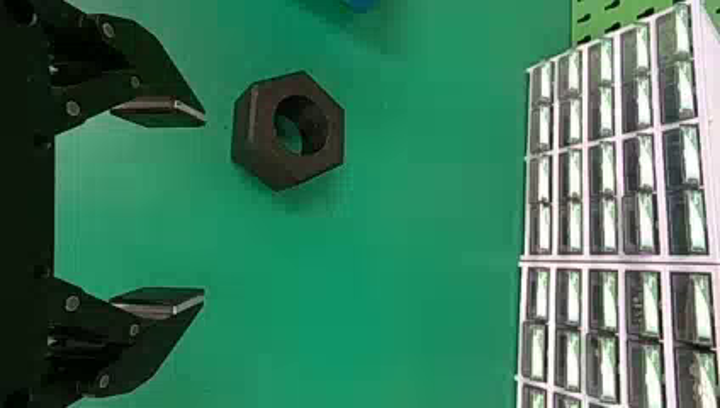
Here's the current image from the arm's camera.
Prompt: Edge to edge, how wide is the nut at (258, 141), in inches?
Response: Just about 3.6 in.

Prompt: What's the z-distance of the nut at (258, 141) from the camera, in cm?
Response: Roughly 27.9 cm.

